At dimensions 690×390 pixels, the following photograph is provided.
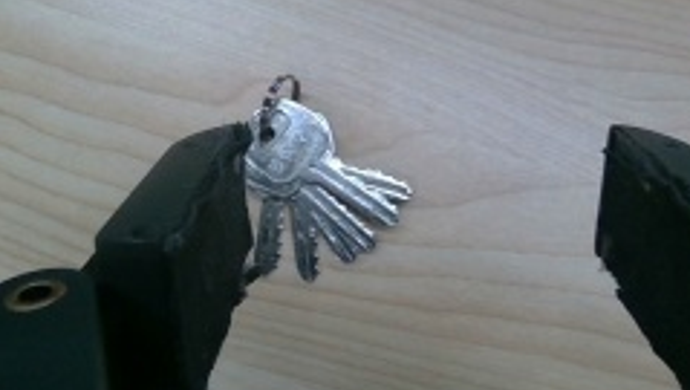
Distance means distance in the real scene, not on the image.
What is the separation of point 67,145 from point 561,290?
163mm

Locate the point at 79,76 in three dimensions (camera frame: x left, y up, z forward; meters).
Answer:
(0.087, 0.039, 0.207)

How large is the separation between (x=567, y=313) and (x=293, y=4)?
0.13 m

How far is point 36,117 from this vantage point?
208 mm

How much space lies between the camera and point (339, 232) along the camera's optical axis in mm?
197

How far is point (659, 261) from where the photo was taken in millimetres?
81

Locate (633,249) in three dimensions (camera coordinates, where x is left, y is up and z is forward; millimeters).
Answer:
(-41, -8, 88)

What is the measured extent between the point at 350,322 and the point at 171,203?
126 mm

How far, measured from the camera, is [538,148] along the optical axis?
19.5cm

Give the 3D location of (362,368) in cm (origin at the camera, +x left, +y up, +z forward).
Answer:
(-0.6, -5.2, 19.5)

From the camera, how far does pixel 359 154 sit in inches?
7.85

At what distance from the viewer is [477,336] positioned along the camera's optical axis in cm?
19.3

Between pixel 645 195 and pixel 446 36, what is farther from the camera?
pixel 446 36

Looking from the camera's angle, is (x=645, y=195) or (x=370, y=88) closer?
(x=645, y=195)

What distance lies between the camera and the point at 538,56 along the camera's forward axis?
19.7cm

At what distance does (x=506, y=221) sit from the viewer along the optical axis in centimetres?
19.4

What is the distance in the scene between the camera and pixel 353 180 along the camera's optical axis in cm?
19.8

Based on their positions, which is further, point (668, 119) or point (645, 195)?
point (668, 119)

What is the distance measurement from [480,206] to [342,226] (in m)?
0.04

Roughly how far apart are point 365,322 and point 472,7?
10.6cm

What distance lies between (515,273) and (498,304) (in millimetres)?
11
